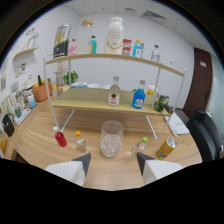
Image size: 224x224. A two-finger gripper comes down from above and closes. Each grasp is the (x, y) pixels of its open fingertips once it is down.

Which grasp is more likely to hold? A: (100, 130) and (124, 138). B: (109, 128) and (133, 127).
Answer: A

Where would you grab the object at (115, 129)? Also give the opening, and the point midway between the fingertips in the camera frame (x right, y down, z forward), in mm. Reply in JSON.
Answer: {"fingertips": [[98, 133], [125, 136]], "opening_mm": 83, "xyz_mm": [0, 67, 257]}

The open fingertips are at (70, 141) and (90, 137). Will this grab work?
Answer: Yes

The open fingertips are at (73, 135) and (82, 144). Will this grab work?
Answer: Yes

